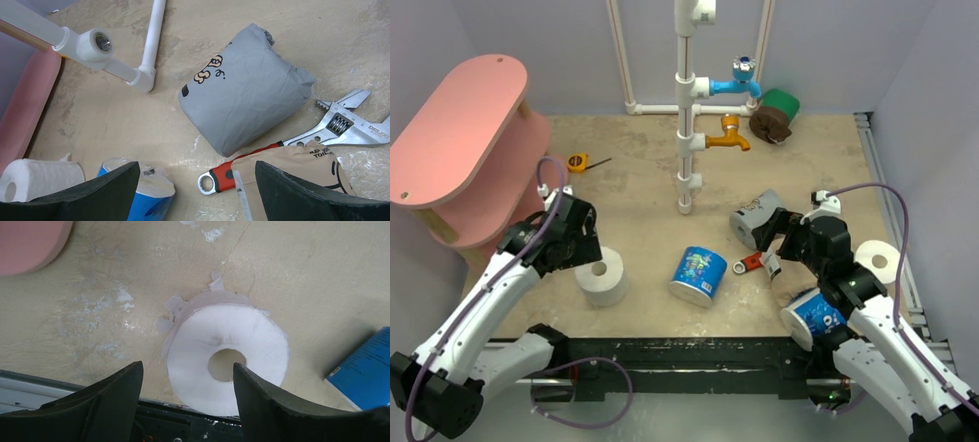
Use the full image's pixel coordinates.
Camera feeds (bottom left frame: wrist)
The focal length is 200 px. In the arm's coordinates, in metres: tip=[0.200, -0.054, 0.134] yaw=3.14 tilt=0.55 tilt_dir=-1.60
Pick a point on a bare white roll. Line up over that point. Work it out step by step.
Bare white roll: pixel (216, 332)
Where the gripper would land: (188, 351)
Offset right in the picture: about 0.024 m
Offset up in the picture: about 0.018 m
Picture right, in the arm's axes = (cos(yaw), sin(yaw)) = (cos(3.14), sin(3.14)) = (-1.000, 0.002)
Picture up, in the arm's axes = (-sin(yaw), cos(yaw)) = (-0.002, -1.000)
Move = offset right * picture right + offset up * picture up = 0.024 * (-1.000, 0.002) + 0.018 * (-0.002, -1.000) = (-0.024, -0.018) m
New position = tip + move = (0.200, -0.054) + (-0.024, -0.018) = (0.176, -0.072) m
Distance to move = sqrt((-0.024)^2 + (-0.018)^2) = 0.030 m
Lined up before the move (within 0.02 m)? 0.030 >= 0.02, so no
